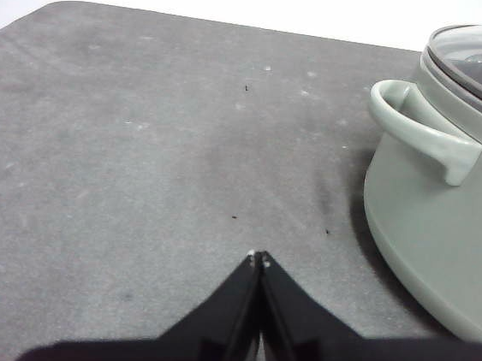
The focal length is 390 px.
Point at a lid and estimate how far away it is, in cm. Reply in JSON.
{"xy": [481, 73], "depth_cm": 29.0}
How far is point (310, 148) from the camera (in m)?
0.392
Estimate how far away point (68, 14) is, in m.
0.618
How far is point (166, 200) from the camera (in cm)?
29.8
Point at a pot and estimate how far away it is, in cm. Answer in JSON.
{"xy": [445, 181], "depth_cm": 19.4}
